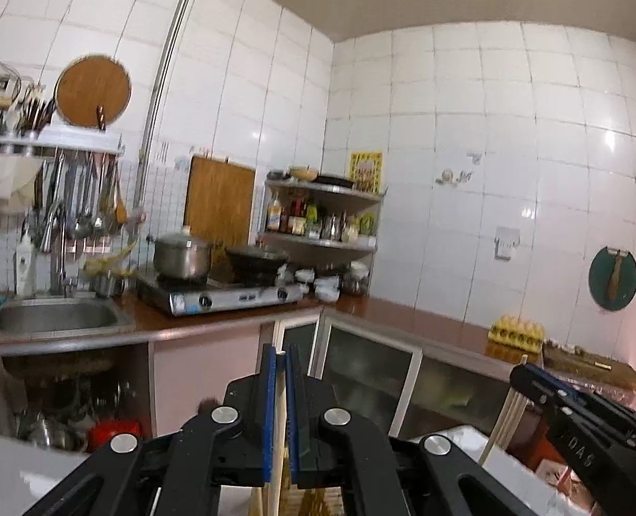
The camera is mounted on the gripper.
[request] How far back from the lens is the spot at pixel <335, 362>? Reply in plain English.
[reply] From the viewpoint of this photo, the spot at pixel <335, 362> is 1.60 m away.
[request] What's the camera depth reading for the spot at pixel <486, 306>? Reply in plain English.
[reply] The spot at pixel <486, 306> is at a depth of 1.65 m.
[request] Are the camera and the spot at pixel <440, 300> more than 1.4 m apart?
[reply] Yes.
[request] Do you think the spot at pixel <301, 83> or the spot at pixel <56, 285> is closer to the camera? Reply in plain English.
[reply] The spot at pixel <301, 83> and the spot at pixel <56, 285> differ in depth, and the closer of them is the spot at pixel <56, 285>.
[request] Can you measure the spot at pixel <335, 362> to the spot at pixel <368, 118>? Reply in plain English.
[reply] The vector from the spot at pixel <335, 362> to the spot at pixel <368, 118> has a length of 1.62 m.
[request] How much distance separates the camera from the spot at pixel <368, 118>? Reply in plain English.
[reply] The picture puts the spot at pixel <368, 118> at a depth of 2.11 m.
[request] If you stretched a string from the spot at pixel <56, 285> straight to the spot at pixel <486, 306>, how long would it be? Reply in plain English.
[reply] Going straight from the spot at pixel <56, 285> to the spot at pixel <486, 306> covers 2.15 m.
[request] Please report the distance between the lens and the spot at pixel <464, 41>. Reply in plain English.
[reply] In camera coordinates, the spot at pixel <464, 41> has a depth of 1.64 m.
